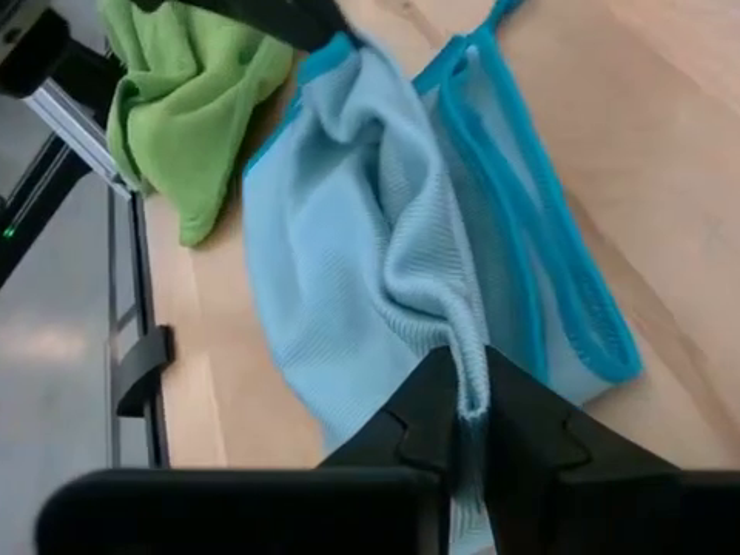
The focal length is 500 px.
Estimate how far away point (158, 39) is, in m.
0.325
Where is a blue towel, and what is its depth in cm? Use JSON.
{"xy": [417, 252], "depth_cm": 12.2}
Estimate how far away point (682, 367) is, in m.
0.130
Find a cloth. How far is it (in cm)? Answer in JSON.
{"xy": [208, 67], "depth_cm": 27.7}
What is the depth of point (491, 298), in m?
0.153
